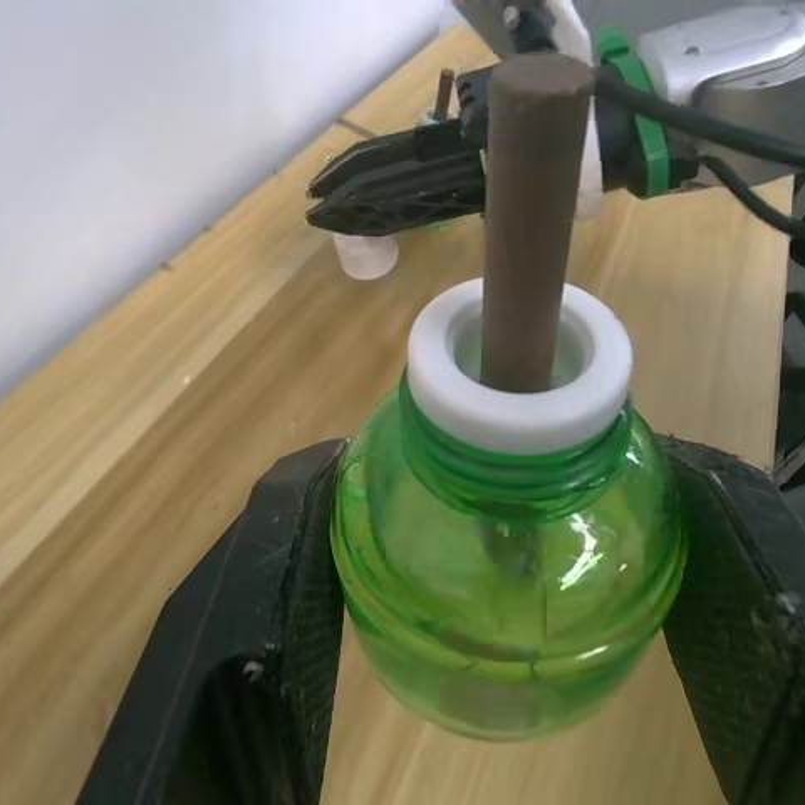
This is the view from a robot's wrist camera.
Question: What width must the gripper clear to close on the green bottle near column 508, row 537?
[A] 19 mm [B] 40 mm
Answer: B

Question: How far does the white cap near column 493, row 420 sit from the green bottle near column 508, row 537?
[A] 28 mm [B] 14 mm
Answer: B

